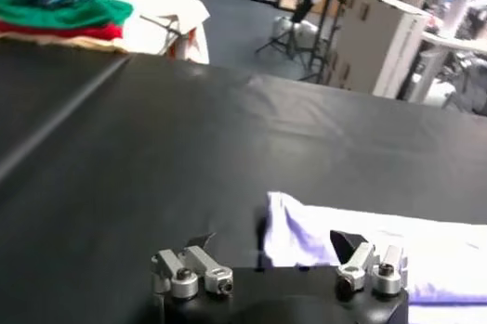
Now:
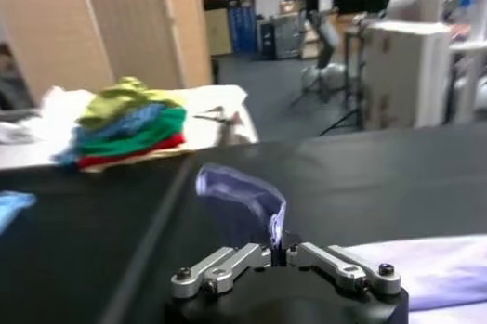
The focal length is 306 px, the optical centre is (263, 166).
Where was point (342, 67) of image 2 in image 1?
[315, 28]
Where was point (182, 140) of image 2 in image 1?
[119, 35]
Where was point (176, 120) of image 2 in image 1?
[115, 10]
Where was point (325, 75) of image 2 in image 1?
[297, 30]
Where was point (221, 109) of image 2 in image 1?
[176, 18]
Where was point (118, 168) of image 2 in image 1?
[23, 45]
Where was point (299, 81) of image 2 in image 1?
[270, 28]
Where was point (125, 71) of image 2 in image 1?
out of view
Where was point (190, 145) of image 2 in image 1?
[127, 44]
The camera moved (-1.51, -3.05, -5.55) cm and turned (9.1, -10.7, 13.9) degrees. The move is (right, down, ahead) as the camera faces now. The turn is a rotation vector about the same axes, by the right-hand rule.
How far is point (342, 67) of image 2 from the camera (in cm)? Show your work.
Match in image 1: (315, 28)
Lens distortion: small
With the camera's turn undone = (315, 28) rotated by (-9.1, 10.7, -13.9) degrees = (342, 64)
Shift in y = 64 − 67 = -3 px, too small to triangulate
Depth ≈ 360.0 cm
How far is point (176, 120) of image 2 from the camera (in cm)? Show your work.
Match in image 1: (115, 10)
Lens distortion: small
With the camera's turn undone = (115, 10) rotated by (-9.1, 10.7, -13.9) degrees = (163, 103)
Shift in y = 103 − 120 = -17 px
Pixels from centre = 103 − 166 = -63 px
Depth = (focal length × move down − pixels from centre × move ahead) / shift = (306 × (-3.05) − (-63) × (-5.55)) / (-17) = (-933.3 − 349.65) / (-17) = -1282.95 / (-17) = 75.5 cm
